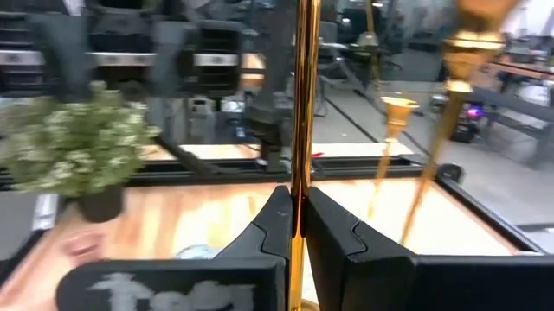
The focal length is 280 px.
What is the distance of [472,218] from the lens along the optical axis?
51.3 centimetres

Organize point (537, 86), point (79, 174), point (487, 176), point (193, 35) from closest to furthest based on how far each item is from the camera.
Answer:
1. point (193, 35)
2. point (79, 174)
3. point (487, 176)
4. point (537, 86)

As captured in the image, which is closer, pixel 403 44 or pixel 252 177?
pixel 252 177

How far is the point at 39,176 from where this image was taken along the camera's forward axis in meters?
0.332

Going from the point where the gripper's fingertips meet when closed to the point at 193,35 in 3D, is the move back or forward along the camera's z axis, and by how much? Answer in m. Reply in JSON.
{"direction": "forward", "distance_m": 0.110}

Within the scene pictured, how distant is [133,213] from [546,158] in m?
3.628

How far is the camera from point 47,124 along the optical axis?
33.4 cm

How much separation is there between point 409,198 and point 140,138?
0.499 m

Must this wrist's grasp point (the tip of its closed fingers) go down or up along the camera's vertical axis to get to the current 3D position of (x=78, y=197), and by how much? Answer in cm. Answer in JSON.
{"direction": "down", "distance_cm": 4.8}

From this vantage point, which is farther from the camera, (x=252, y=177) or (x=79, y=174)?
(x=252, y=177)

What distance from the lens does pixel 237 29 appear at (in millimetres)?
231

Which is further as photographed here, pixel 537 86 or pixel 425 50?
pixel 425 50

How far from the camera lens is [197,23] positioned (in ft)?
0.720

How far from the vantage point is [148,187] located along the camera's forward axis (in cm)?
53.3

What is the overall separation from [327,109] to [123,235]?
3645 mm

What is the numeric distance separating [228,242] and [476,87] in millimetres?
3878

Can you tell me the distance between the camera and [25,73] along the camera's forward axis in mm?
184

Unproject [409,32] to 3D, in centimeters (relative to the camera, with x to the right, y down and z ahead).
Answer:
(216.1, -196.5, 453.4)

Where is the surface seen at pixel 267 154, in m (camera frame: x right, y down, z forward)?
(-0.017, 0.001, 0.565)

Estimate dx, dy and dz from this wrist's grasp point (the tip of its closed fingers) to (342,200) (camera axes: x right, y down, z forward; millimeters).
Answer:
(116, 72, 426)

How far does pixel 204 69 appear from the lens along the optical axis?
235 millimetres

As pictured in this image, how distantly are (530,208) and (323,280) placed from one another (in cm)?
278.0

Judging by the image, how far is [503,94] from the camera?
120.38 inches

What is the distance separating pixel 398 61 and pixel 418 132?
196.3 centimetres

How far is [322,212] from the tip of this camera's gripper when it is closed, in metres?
0.028

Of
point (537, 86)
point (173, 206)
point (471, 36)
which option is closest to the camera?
point (471, 36)

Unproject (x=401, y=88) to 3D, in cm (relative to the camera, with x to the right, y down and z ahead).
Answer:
(214.0, -110.8, 478.5)
